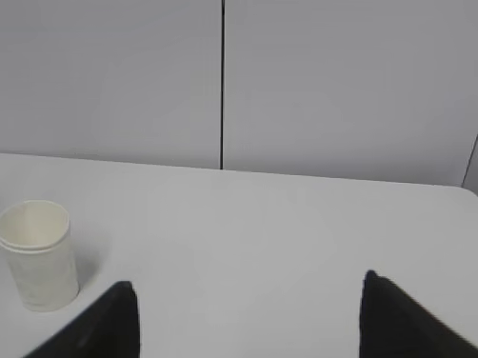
Q: How big is the cup along its longest side, in centimetres? A rough figure will do. Say it as you would aloud.
A: Eleven centimetres.
Q: Tell me the distance from the camera to the cup. Answer in centimetres. A rough figure will do. Say it as you would aloud.
A: Forty-one centimetres.
